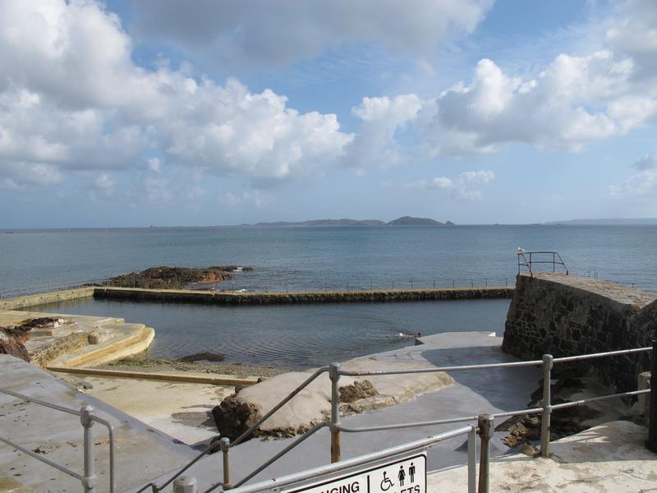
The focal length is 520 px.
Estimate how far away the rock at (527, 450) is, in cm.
491.4
